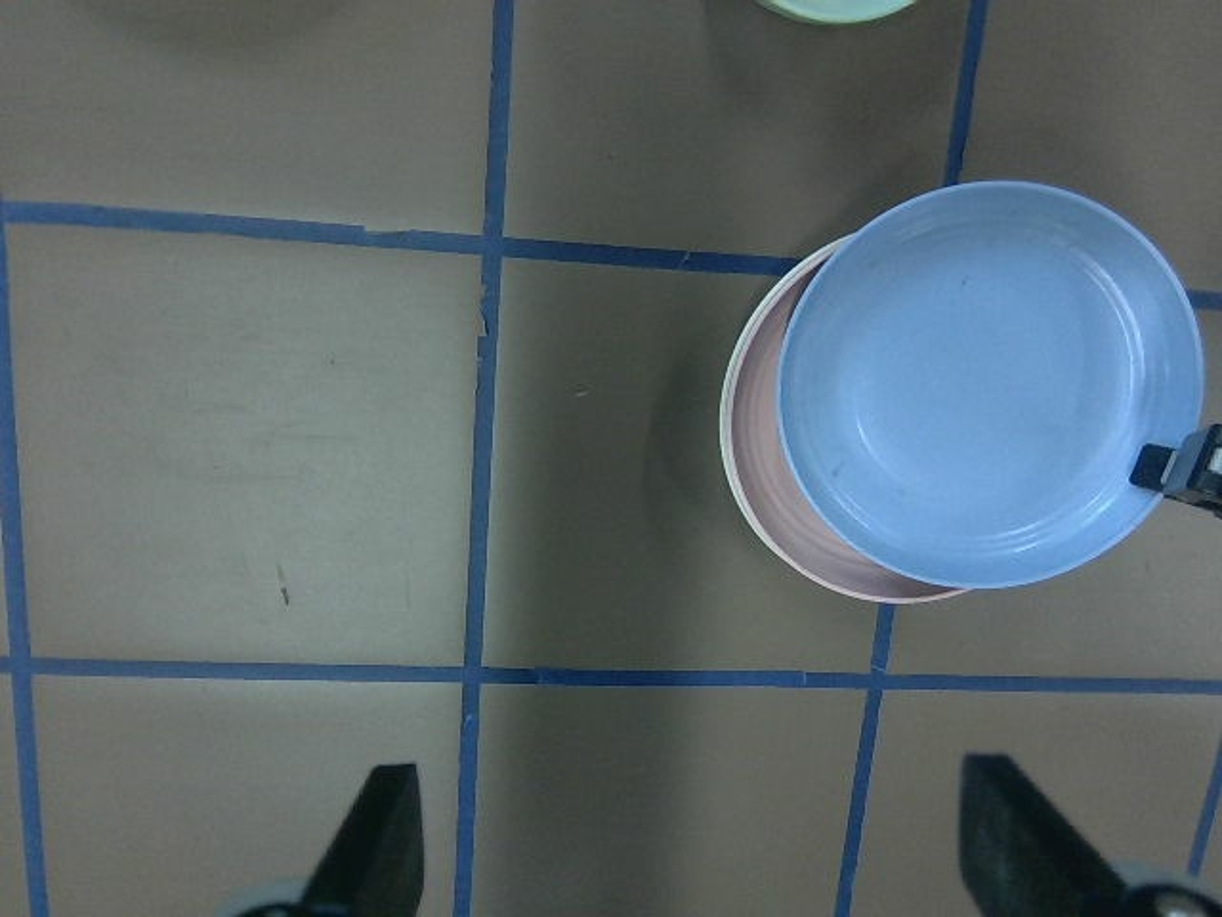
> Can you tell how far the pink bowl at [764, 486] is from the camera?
Measured from the camera, the pink bowl at [764, 486] is 49.3 centimeters away.
